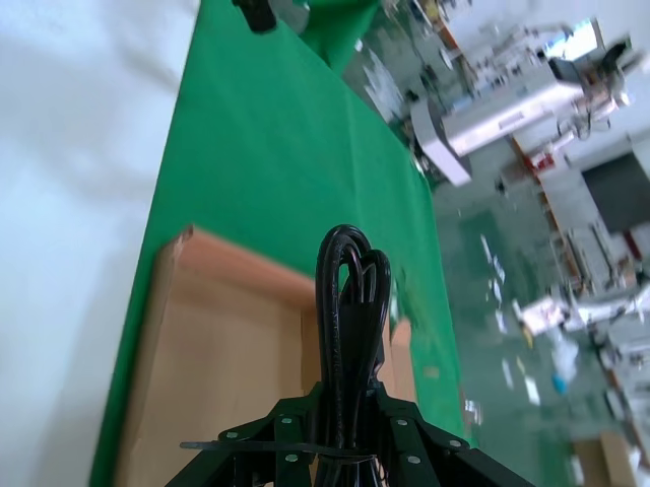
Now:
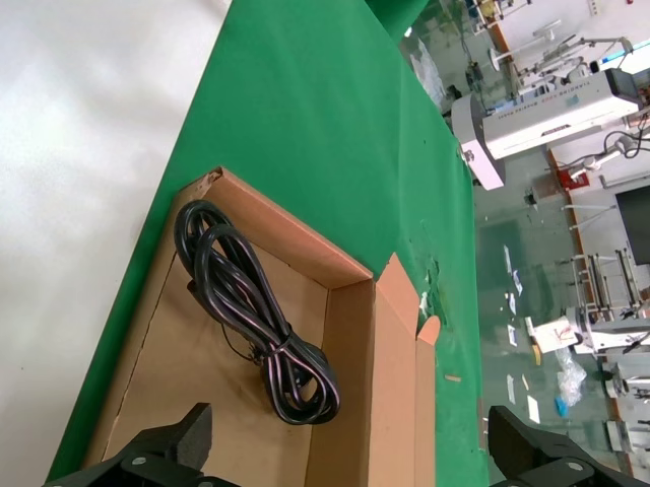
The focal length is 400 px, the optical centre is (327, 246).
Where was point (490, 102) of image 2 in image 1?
[448, 101]
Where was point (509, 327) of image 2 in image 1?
[497, 315]
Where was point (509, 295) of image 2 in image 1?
[492, 284]
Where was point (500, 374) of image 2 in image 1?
[495, 363]
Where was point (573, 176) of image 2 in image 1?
[538, 159]
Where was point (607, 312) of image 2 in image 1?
[590, 287]
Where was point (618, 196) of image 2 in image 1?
[583, 173]
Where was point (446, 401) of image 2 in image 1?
[426, 395]
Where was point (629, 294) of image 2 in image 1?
[607, 267]
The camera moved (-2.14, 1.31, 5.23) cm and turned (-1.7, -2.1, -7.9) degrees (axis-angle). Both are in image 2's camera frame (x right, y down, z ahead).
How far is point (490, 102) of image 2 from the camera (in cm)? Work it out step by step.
Same point in image 1: (448, 101)
Lens distortion: small
With the camera's turn undone = (448, 101) rotated by (1.7, 2.1, 7.9) degrees = (486, 105)
Disparity in x = 486 - 490 = -4 px, too small to triangulate
Depth ≈ 395.6 cm
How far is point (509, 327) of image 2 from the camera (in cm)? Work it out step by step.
Same point in image 1: (497, 315)
Lens distortion: small
With the camera's turn undone = (497, 315) rotated by (1.7, 2.1, 7.9) degrees = (503, 328)
Disparity in x = 503 - 509 = -6 px, too small to triangulate
Depth ≈ 309.4 cm
